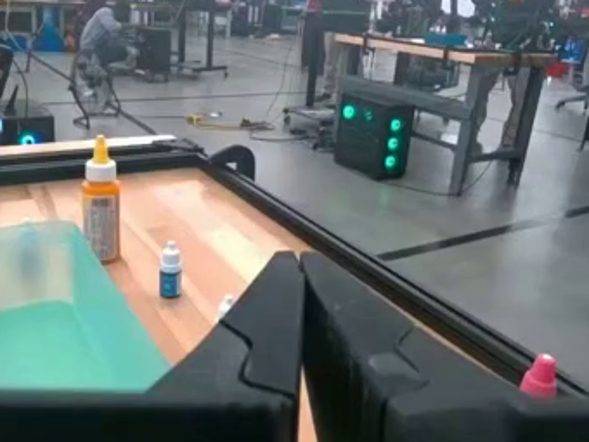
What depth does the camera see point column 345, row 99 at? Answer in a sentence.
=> The z-distance from the camera to point column 345, row 99 is 11.8 ft.
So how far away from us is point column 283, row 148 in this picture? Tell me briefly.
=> Point column 283, row 148 is at a depth of 13.7 ft.
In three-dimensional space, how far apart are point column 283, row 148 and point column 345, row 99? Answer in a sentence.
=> The direct distance between point column 283, row 148 and point column 345, row 99 works out to 2.4 ft.
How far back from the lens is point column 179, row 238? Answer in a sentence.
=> From the lens, point column 179, row 238 is about 2.0 ft away.
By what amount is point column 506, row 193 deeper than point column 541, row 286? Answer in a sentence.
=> The distance from the camera to point column 506, row 193 minus the distance to point column 541, row 286 comes out to 3.5 ft.
